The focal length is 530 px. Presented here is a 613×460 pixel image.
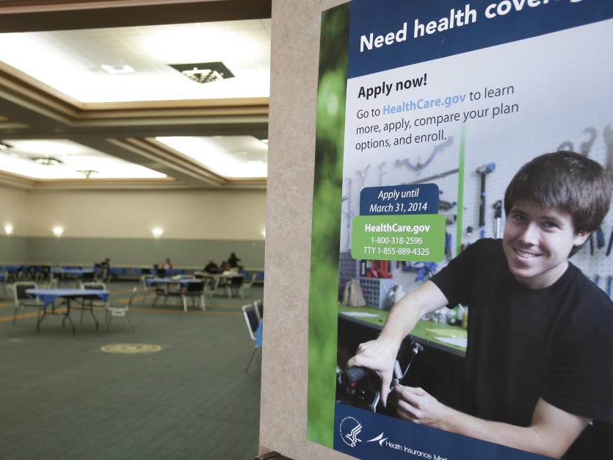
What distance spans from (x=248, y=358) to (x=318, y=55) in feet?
18.6

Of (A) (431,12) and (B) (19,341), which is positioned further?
(B) (19,341)

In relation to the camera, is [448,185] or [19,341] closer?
[448,185]

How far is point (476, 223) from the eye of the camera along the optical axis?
1.69 metres

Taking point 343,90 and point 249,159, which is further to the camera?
point 249,159

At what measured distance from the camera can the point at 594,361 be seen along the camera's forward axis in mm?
1493

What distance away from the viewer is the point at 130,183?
69.6ft

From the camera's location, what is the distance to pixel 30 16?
5.38 meters

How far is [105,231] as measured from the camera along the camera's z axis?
22882 millimetres

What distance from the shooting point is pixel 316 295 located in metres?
2.10

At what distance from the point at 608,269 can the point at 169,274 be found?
19.5m

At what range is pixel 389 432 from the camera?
1902 mm

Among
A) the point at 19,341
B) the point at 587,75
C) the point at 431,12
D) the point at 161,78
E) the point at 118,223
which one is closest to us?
the point at 587,75

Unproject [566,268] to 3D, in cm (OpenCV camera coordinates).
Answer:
(75, 11, 153)

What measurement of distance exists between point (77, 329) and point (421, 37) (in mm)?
8929

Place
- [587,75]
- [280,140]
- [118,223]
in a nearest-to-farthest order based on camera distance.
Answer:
1. [587,75]
2. [280,140]
3. [118,223]

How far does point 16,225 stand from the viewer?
22412 mm

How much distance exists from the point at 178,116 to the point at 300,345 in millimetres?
9229

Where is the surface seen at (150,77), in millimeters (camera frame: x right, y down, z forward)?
(-2889, -2814, 9724)

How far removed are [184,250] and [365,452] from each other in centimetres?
2108

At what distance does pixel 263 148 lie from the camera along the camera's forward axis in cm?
1524

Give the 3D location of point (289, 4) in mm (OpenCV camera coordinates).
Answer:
(-72, -963, 2255)

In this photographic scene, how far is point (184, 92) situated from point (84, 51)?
7.51 feet
